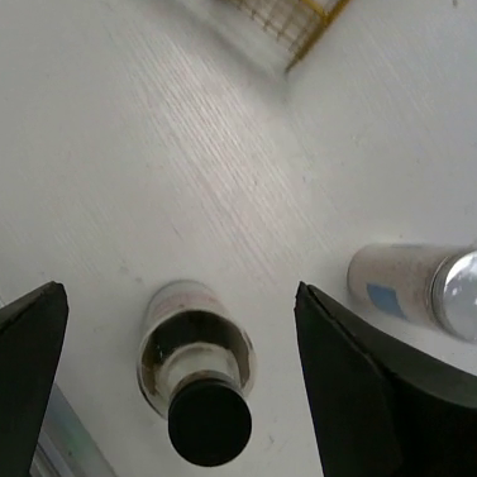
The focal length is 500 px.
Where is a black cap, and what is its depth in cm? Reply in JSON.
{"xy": [208, 414], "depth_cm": 18.1}
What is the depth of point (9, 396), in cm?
10.5
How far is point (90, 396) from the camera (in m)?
0.425
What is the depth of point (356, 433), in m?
0.093
